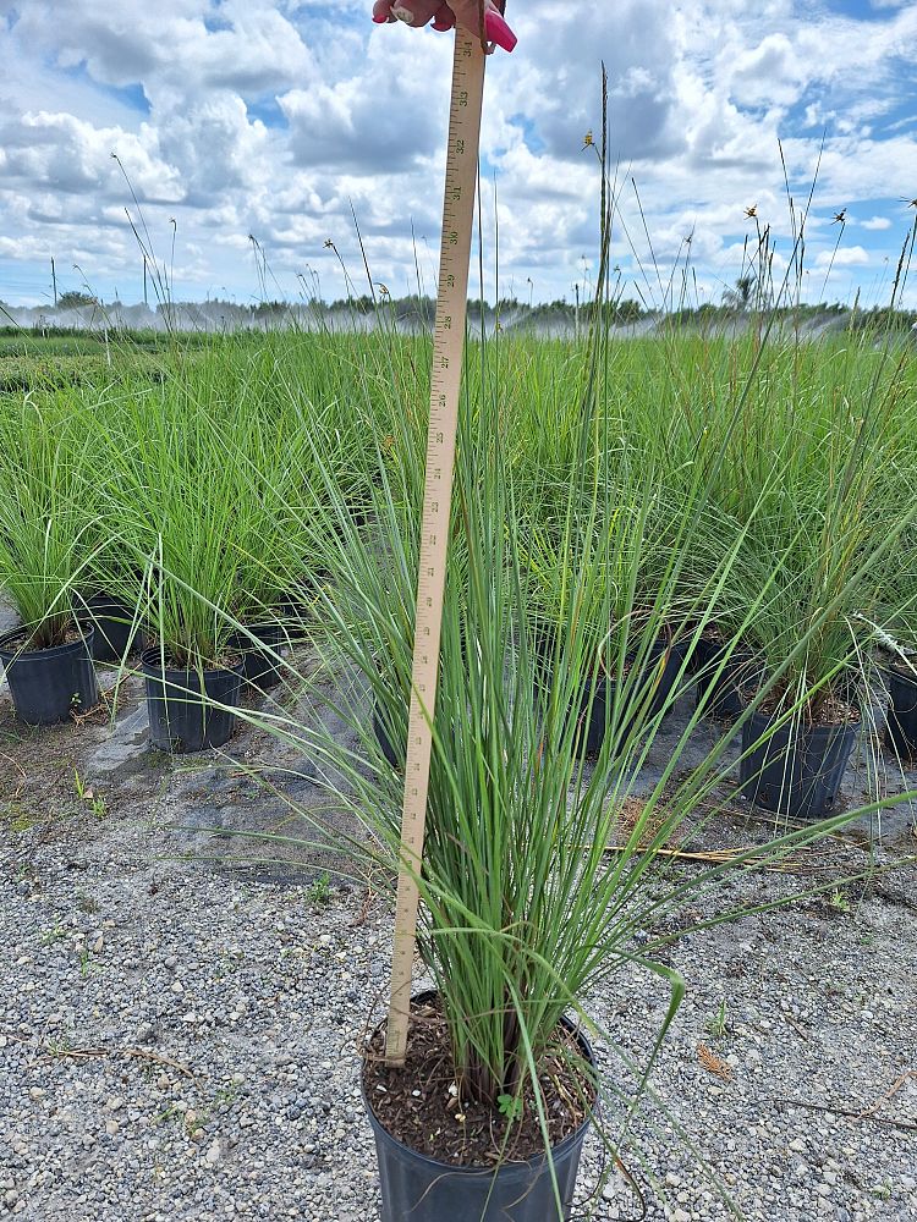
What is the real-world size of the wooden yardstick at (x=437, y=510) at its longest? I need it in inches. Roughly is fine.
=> I make the wooden yardstick at (x=437, y=510) about 35 inches.
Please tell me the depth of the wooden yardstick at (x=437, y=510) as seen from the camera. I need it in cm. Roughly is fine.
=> The depth is 101 centimeters.
